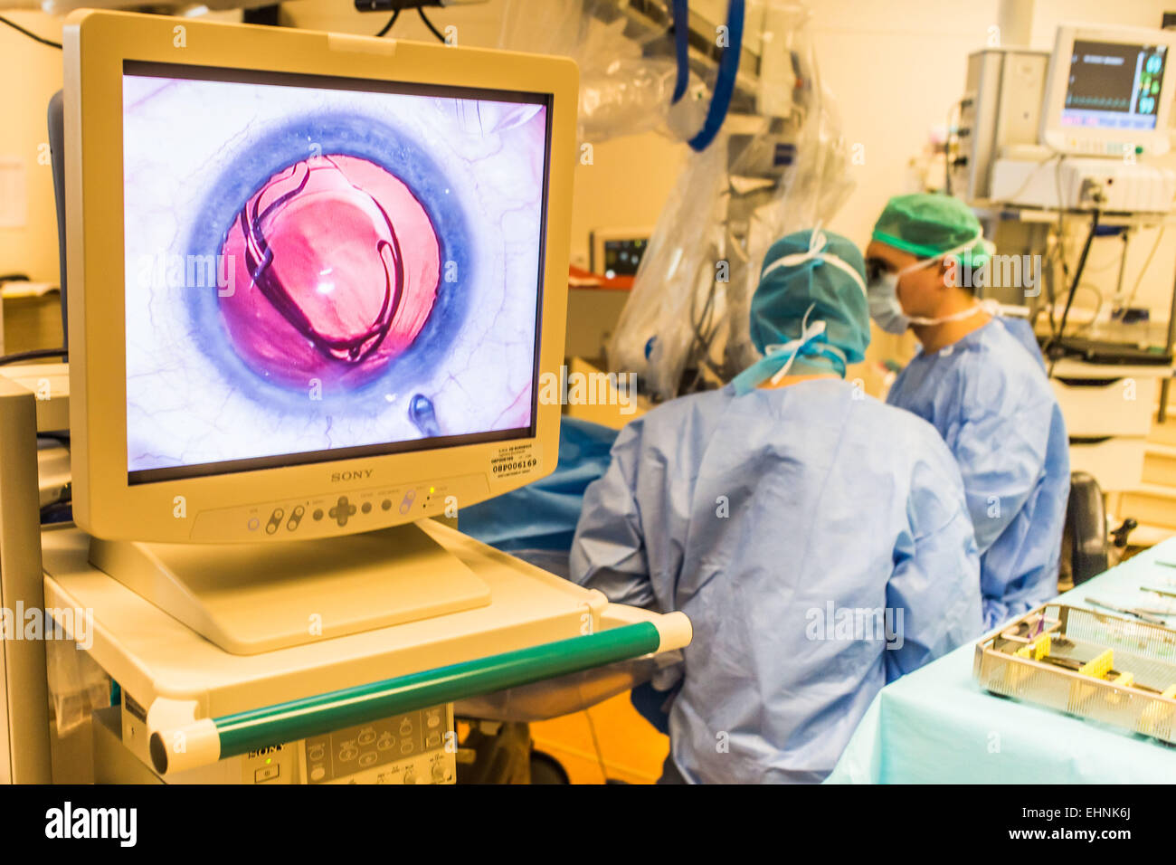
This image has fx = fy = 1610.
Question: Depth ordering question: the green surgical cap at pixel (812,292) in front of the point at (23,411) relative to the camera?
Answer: No.

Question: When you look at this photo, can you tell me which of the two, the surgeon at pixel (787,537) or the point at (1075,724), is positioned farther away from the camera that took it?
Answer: surgeon at pixel (787,537)

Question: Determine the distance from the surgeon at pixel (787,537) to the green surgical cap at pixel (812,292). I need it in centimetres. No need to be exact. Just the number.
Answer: 44

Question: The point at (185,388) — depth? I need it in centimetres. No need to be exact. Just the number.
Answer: 178

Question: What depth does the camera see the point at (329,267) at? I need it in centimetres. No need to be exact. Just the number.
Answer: 184

